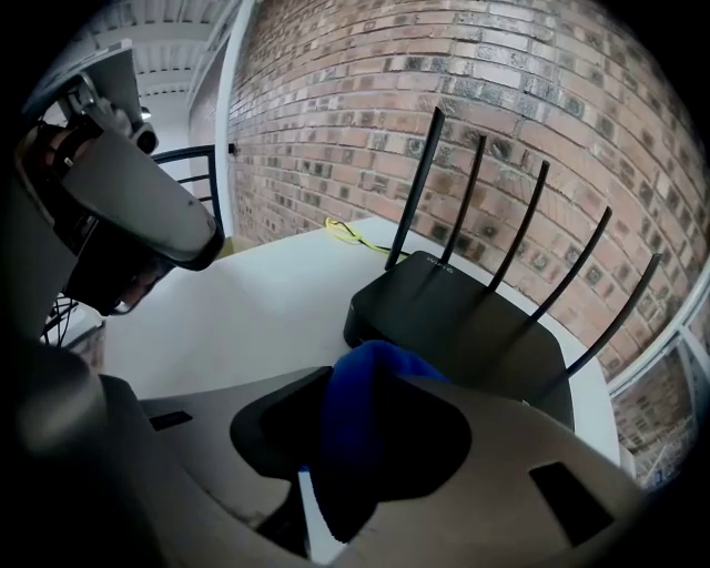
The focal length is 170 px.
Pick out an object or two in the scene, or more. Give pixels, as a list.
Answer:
- blue cloth (365, 444)

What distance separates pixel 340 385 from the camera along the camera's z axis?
0.089 metres

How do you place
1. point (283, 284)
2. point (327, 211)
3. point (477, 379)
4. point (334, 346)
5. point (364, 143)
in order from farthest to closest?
1. point (327, 211)
2. point (364, 143)
3. point (283, 284)
4. point (334, 346)
5. point (477, 379)

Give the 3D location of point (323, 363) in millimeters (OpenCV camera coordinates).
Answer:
(-27, 67, 132)

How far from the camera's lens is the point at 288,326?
152 millimetres

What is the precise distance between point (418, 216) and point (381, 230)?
12.2 cm

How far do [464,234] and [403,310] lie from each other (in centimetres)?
35.8

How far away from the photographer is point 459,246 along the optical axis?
15.27 inches

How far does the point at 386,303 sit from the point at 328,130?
2.135 feet

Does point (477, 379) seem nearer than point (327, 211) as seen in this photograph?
Yes

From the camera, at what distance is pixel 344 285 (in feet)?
0.706

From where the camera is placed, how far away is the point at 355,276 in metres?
0.235

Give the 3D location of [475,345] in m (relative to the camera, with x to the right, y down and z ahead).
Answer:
(0.100, 0.052, 0.119)

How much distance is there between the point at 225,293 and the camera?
0.164m

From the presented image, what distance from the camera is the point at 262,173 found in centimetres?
81.2

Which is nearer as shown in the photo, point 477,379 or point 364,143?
point 477,379

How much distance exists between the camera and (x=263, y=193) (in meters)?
0.880

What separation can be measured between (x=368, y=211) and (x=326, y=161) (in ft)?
0.846
